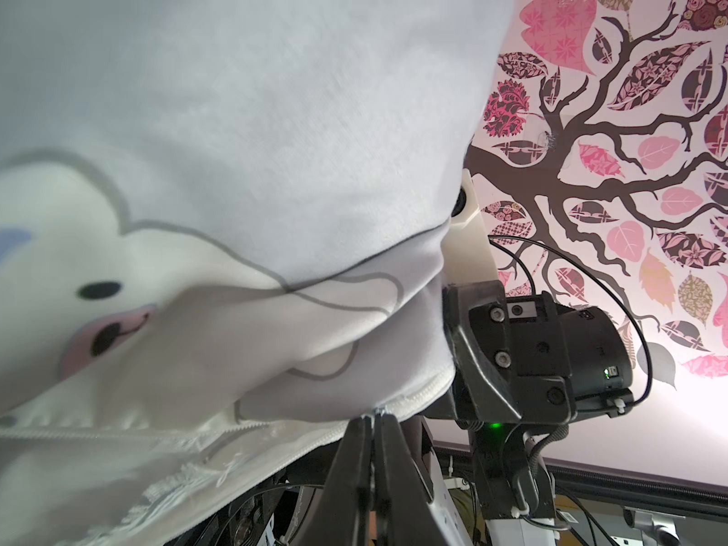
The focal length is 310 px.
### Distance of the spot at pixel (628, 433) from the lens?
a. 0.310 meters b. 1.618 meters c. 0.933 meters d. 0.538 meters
d.

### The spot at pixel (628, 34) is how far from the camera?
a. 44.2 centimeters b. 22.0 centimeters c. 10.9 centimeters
a.

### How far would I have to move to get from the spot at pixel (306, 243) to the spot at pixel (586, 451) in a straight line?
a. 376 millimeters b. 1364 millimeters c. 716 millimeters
c.

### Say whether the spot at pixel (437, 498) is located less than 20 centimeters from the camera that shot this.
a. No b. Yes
a.

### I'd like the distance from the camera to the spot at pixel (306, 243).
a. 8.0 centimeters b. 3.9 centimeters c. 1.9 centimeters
a.

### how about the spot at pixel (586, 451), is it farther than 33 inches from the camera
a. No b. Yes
a.

